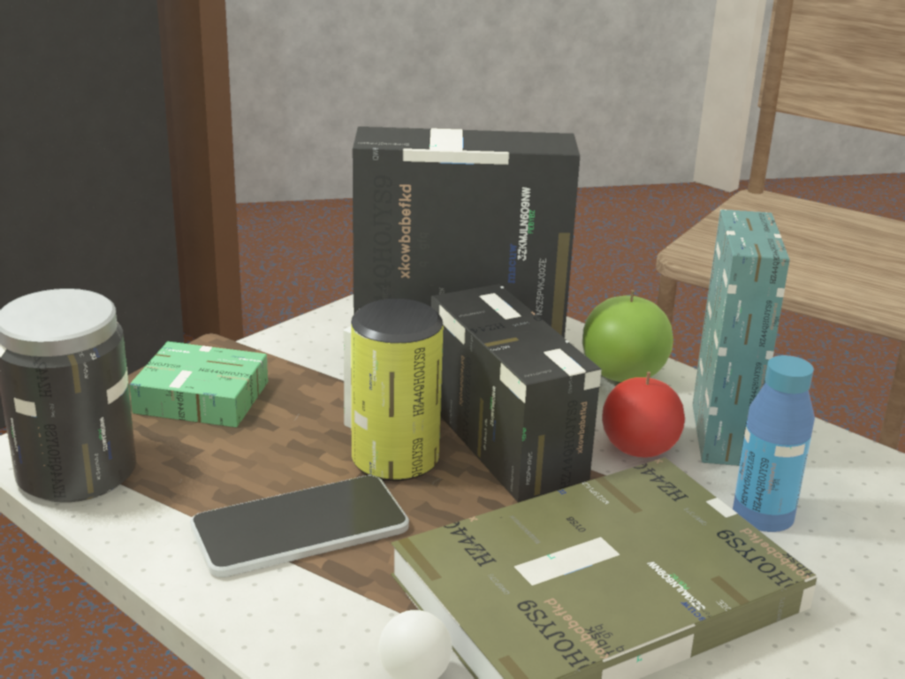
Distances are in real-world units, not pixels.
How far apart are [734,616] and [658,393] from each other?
0.698 feet

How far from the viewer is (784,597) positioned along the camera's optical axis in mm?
756

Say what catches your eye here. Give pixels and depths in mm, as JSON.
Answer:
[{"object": "bottle", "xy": [776, 446], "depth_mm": 819}, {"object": "ball", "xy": [414, 646], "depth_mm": 681}]

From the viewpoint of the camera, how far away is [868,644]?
0.75 m

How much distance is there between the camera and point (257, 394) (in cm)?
99.1

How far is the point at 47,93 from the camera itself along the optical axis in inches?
82.13

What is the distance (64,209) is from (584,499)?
1612 mm

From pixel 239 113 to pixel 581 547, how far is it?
261.3 cm

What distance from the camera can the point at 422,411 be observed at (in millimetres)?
866

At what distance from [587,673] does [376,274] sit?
16.17 inches

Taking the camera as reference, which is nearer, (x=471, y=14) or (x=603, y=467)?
(x=603, y=467)

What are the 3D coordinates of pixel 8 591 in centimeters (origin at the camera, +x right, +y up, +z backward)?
(-67.9, -38.6, -184.0)

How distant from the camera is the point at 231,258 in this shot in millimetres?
2469

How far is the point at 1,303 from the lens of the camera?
215.8 centimetres

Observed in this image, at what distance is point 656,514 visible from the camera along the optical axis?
81.9 centimetres

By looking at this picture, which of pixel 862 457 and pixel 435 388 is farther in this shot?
pixel 862 457

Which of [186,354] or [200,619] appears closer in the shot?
[200,619]

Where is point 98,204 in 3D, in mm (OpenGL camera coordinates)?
(-659, 251, -2240)
